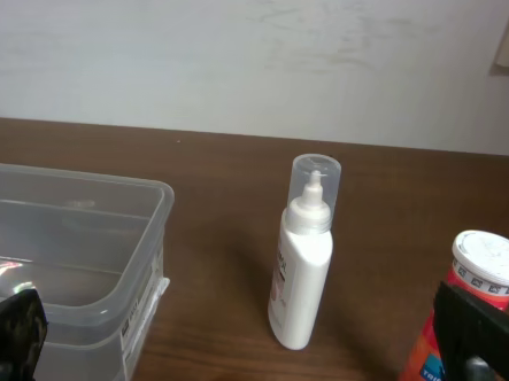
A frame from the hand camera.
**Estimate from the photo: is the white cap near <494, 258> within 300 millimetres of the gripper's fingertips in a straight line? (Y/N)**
Y

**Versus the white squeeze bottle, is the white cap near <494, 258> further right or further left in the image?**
Right

